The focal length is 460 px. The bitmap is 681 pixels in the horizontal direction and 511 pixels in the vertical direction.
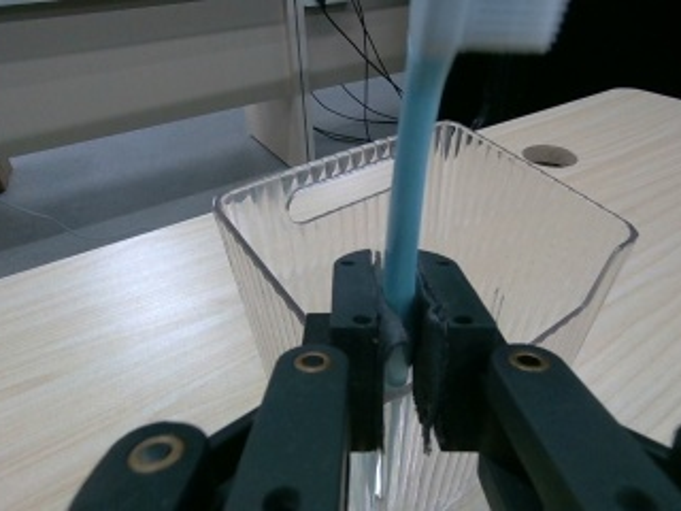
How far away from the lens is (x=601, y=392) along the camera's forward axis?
22.0 cm

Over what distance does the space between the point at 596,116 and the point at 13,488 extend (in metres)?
0.593

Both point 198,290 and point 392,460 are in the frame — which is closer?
point 392,460

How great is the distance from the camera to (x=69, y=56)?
1238 mm

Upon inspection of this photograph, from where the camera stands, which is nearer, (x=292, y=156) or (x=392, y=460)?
(x=392, y=460)

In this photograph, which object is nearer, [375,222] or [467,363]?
[467,363]

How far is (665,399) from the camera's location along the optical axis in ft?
0.705

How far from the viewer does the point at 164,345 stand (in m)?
0.260

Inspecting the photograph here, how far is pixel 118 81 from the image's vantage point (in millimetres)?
1339

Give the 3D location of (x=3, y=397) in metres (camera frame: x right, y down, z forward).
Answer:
(-0.170, 0.072, 0.237)

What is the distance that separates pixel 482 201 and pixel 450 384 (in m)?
0.130

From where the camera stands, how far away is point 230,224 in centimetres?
14.2

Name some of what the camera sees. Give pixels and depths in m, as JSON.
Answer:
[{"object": "container", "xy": [543, 245], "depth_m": 0.173}, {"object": "toothbrush", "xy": [416, 160], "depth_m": 0.079}]

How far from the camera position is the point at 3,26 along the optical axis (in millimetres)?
1135

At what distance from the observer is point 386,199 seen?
194 mm

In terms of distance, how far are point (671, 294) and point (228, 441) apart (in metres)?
0.301

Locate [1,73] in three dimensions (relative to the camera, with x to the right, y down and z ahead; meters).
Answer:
(-0.853, -0.458, 1.181)

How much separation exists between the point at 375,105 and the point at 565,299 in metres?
2.122
